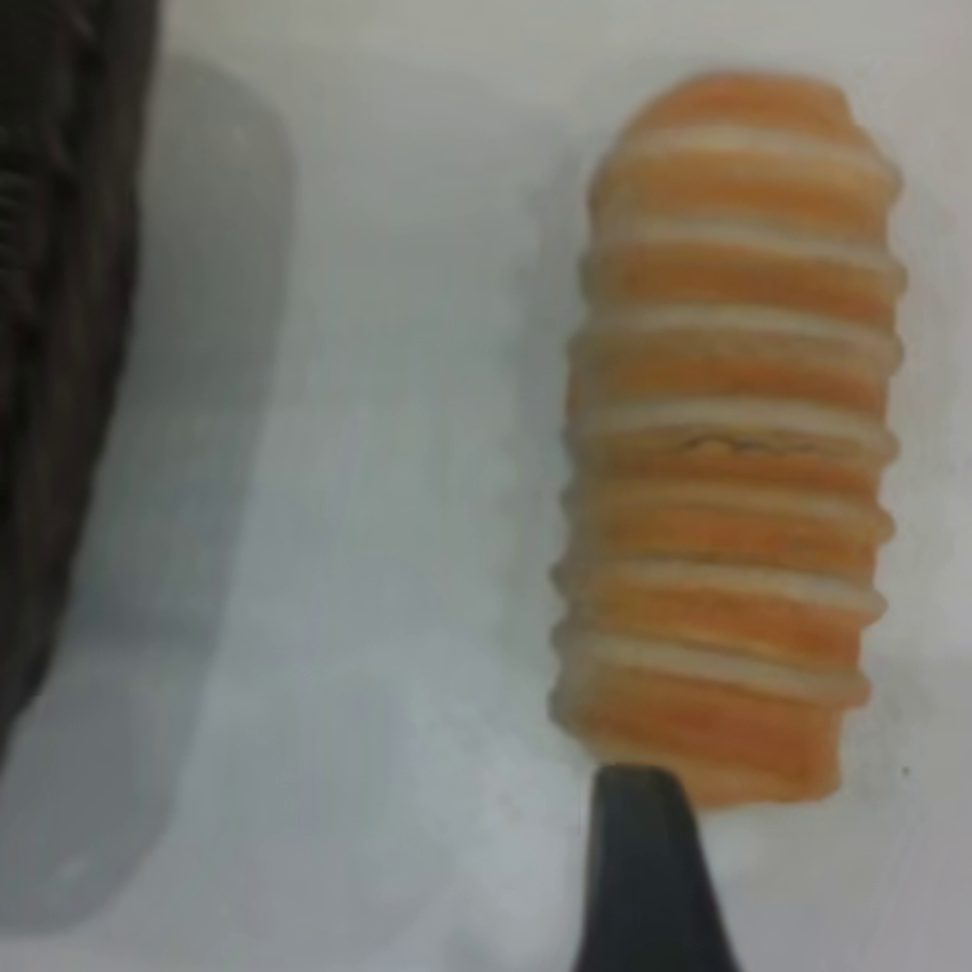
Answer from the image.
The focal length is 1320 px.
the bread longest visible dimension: 150 millimetres
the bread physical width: 63 millimetres
